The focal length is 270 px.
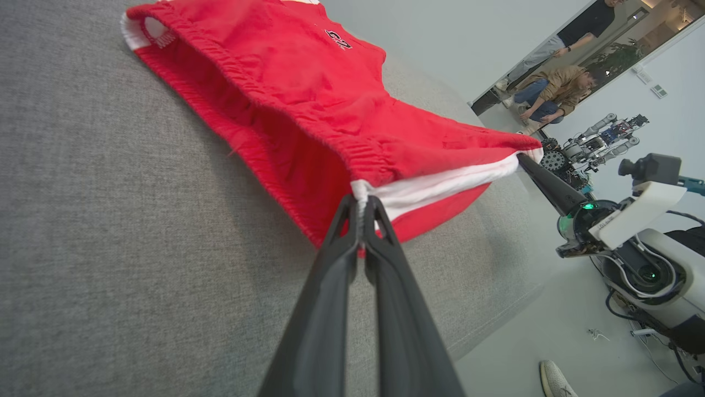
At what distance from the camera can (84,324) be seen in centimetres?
9.5

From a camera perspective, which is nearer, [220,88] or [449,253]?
[220,88]

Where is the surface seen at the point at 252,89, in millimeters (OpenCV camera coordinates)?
(-57, -57, 151)

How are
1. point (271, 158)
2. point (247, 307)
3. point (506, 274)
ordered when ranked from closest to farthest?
point (247, 307)
point (271, 158)
point (506, 274)

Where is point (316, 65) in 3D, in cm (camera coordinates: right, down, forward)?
(-3.1, -10.8, 23.1)

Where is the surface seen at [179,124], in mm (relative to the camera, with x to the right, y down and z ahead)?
(-98, -37, 149)

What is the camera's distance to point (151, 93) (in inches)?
5.83

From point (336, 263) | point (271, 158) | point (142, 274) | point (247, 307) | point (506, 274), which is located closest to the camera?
point (336, 263)

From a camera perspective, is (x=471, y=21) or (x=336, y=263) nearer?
(x=336, y=263)

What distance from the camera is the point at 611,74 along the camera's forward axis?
266.1 cm

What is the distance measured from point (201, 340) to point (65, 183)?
8.9 cm

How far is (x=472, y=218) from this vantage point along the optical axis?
1.033 feet

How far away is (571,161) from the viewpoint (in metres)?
2.551

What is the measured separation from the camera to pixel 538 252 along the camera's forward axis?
42.2 centimetres

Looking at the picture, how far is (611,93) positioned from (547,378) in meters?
3.145

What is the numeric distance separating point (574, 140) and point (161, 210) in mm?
3460

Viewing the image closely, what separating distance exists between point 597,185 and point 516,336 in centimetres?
267.9

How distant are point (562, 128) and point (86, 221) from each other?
3.737 meters

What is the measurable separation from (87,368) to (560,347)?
4.648 feet

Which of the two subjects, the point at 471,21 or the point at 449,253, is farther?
the point at 471,21

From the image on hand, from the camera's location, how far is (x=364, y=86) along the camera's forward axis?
288 mm

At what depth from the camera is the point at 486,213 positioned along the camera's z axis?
1.133 ft

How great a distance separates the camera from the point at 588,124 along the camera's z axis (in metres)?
2.688
